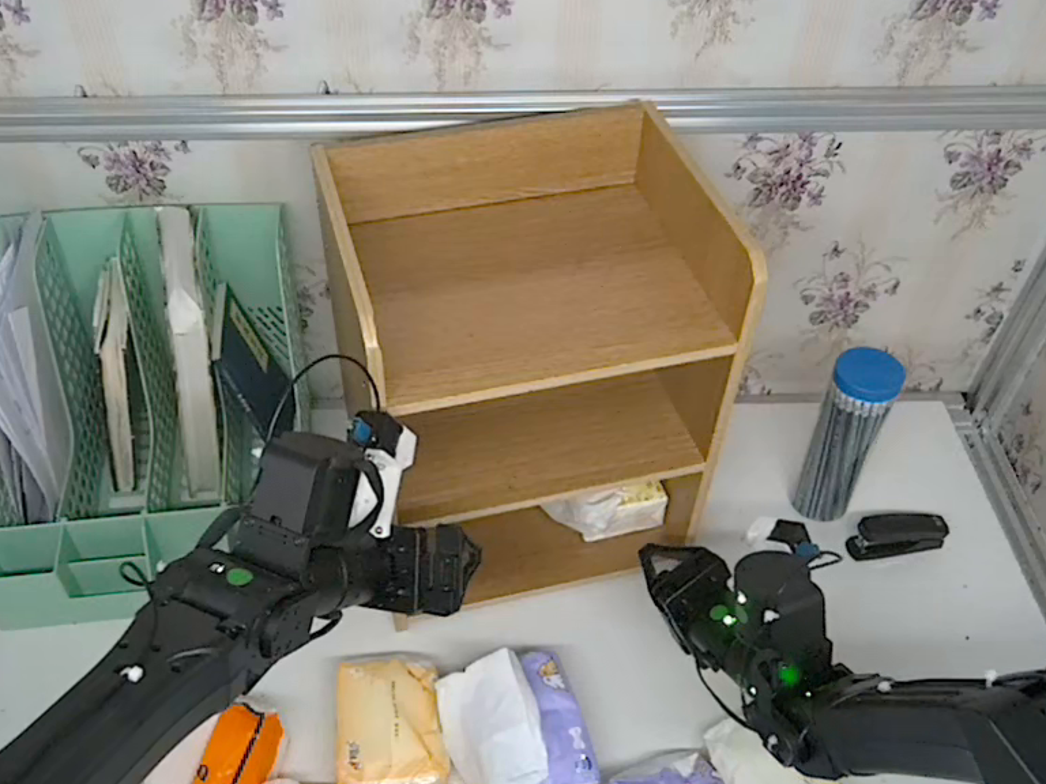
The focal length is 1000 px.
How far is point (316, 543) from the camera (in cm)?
64.7
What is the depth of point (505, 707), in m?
0.881
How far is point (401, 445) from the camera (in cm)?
75.7
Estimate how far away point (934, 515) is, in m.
1.090
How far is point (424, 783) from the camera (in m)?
0.883
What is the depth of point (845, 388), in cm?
98.2
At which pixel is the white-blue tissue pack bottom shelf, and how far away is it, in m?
(514, 716), 0.876 m
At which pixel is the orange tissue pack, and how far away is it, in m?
(240, 768), 0.856 m
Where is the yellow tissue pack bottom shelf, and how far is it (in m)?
(387, 719), 0.903 m
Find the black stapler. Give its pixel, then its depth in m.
(881, 532), 1.062 m
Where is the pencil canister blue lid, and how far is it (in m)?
(865, 383), 0.974 m
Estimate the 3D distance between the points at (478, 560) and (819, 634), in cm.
26.7
